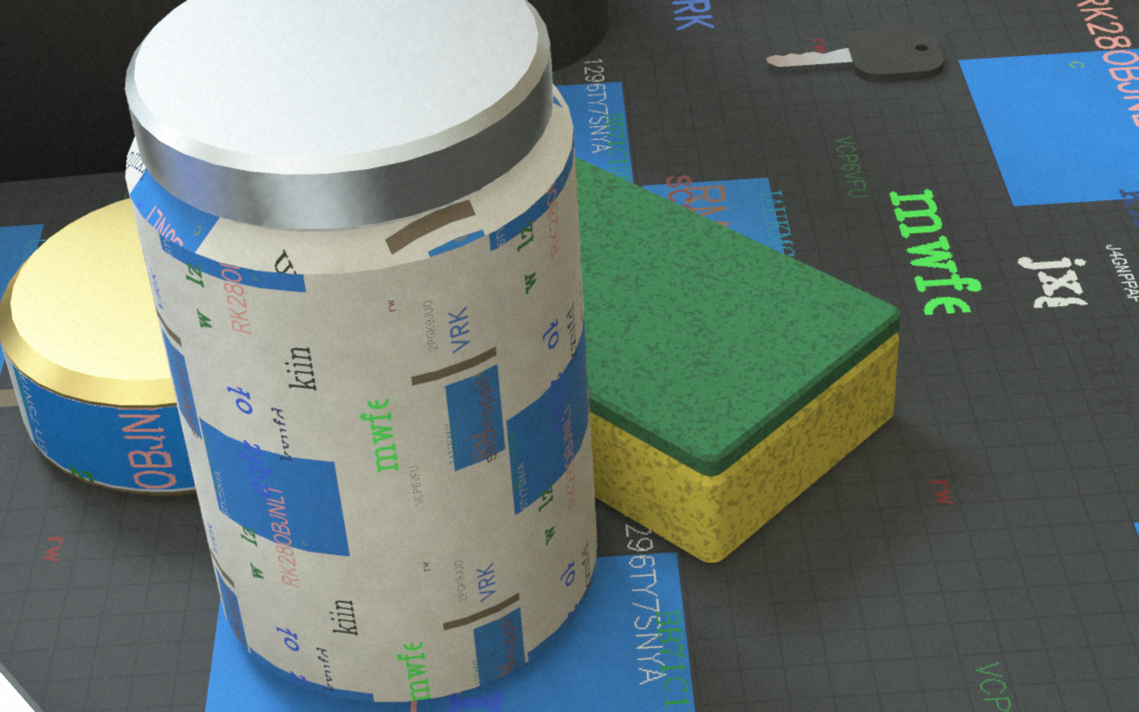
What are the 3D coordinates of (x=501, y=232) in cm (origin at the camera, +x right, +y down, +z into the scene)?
(-1.2, -2.1, 34.5)

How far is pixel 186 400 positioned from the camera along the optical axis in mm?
377

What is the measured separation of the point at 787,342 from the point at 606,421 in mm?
45

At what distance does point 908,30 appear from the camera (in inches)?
23.98

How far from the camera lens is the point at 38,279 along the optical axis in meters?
0.474

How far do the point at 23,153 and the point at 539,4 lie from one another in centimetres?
15.6

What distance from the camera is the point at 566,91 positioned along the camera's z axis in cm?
59.7

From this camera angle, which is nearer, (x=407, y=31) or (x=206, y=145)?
(x=206, y=145)

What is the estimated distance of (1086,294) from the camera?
507mm

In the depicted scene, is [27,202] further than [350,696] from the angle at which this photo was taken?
Yes

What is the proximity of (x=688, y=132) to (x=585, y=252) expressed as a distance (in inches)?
4.39

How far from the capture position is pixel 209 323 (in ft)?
1.156

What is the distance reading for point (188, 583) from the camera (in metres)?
0.441

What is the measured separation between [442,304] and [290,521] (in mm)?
59

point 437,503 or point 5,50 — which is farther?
point 5,50

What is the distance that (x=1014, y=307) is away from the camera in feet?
1.653

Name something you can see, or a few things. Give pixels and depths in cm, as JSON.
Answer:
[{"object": "sponge", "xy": [717, 368], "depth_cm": 44.0}]

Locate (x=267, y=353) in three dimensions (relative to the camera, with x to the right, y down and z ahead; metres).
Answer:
(-0.053, 0.000, 0.350)
